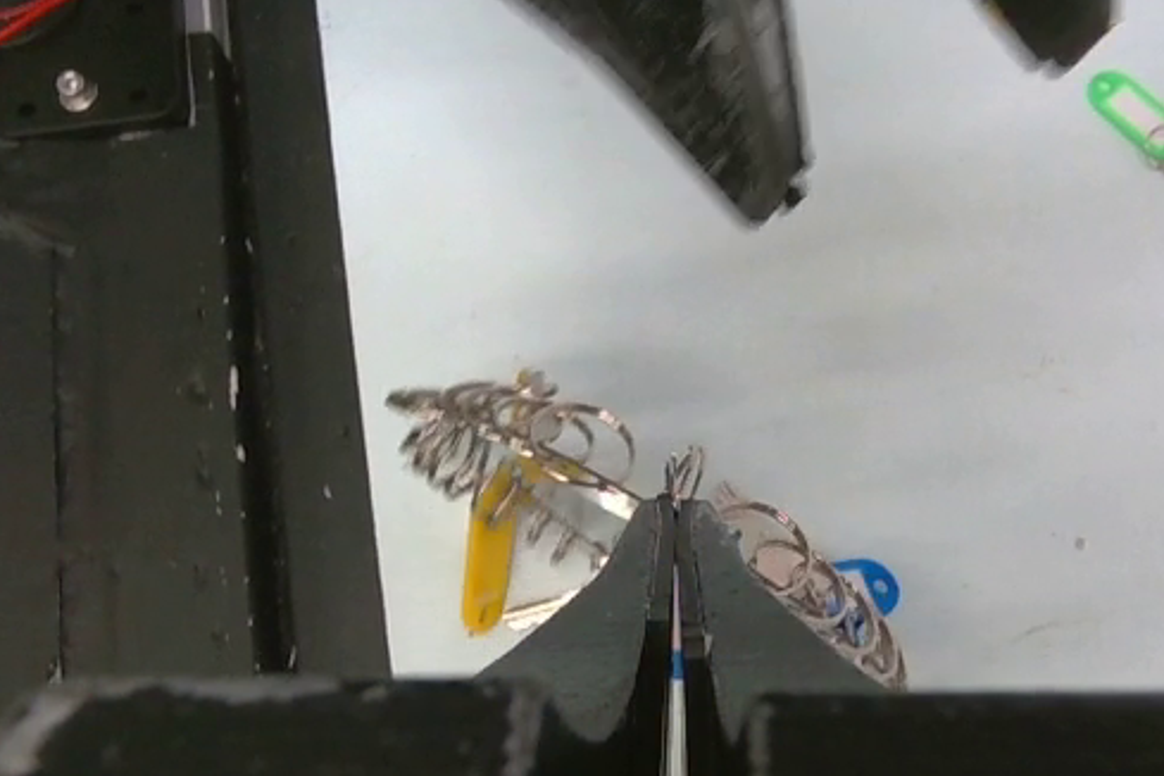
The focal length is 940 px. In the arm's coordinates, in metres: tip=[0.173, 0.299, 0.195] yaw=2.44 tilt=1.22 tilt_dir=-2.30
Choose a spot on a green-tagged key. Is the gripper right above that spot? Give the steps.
Green-tagged key: at (1146, 122)
Where the gripper would land: (638, 631)
Error right in the image ≈ 0.211 m
Error up in the image ≈ 0.210 m
Image right, in the arm's axes = (cos(yaw), sin(yaw)) = (cos(2.44), sin(2.44)) = (-0.764, 0.645)
Image up, in the arm's axes = (-sin(yaw), cos(yaw)) = (-0.645, -0.764)
Move = error right × image right + error up × image up = 0.211 × (-0.764, 0.645) + 0.210 × (-0.645, -0.764) = (-0.297, -0.024) m
New position = tip + move = (0.173, 0.299) + (-0.297, -0.024) = (-0.124, 0.275) m
Length of the move = √((-0.297)² + (-0.024)²) = 0.298 m
Lined up (within 0.02 m)? 0.298 ≥ 0.02, so no
